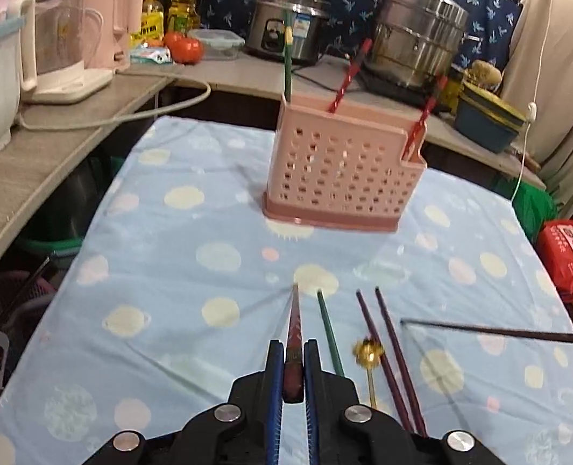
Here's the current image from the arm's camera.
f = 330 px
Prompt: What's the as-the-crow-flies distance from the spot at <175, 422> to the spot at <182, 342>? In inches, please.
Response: 2.8 inches.

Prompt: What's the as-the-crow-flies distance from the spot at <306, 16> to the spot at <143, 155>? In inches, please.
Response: 27.2 inches.

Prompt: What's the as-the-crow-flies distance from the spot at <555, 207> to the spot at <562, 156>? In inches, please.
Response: 10.2 inches.

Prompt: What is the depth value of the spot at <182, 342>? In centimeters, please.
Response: 26.1 centimeters.

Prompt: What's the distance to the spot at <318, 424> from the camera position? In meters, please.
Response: 0.070 meters.

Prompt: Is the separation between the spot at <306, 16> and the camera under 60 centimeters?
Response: No.

